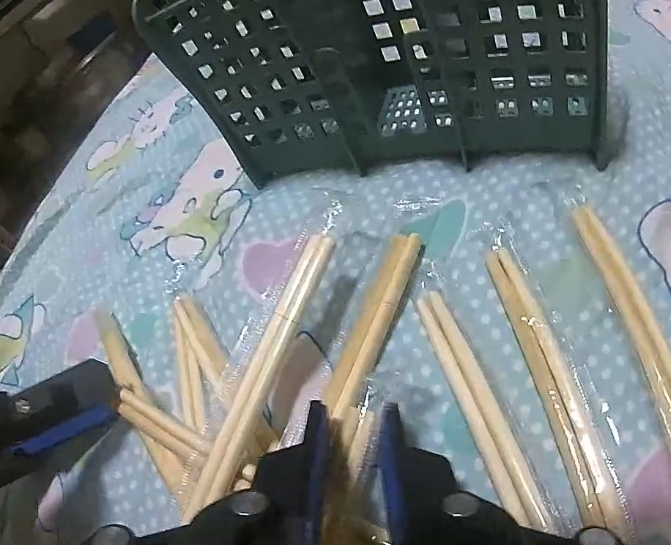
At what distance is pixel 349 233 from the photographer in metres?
0.185

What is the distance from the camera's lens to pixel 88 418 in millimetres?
155

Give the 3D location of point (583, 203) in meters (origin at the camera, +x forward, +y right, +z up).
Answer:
(0.150, 0.093, 0.028)

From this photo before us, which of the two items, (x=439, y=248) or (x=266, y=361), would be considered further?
(x=439, y=248)

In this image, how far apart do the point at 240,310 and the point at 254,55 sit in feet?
0.350

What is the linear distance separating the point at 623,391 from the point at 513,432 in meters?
0.036

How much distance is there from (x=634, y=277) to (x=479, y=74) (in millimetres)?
91

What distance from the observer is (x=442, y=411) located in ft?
0.424

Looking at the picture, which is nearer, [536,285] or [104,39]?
[536,285]

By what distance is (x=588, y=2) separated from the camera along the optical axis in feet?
0.355

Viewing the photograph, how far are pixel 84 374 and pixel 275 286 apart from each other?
88 mm

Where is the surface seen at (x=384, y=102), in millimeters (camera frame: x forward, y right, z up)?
(198, 22, 80)

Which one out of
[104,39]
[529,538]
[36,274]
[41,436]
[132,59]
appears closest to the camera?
[529,538]

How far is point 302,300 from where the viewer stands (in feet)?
0.500

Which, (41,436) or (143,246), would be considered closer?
(41,436)

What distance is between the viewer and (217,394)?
6.34 inches

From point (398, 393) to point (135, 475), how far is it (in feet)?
0.374

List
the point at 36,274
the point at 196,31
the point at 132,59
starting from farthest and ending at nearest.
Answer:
the point at 132,59
the point at 36,274
the point at 196,31

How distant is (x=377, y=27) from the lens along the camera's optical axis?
0.703ft

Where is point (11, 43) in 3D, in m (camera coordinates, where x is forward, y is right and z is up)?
(0.875, -0.892, 0.649)

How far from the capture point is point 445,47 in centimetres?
14.3

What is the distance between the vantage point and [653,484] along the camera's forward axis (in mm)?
90

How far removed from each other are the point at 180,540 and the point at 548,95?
176mm
